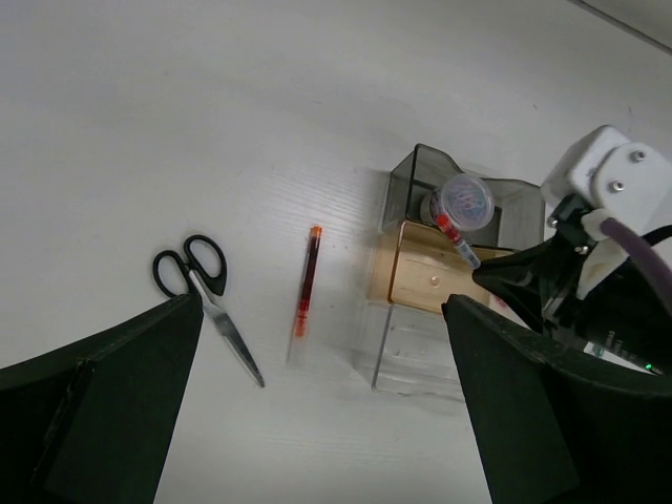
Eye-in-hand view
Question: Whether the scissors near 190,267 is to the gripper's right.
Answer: No.

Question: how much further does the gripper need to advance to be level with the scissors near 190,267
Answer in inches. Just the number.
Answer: 5.9

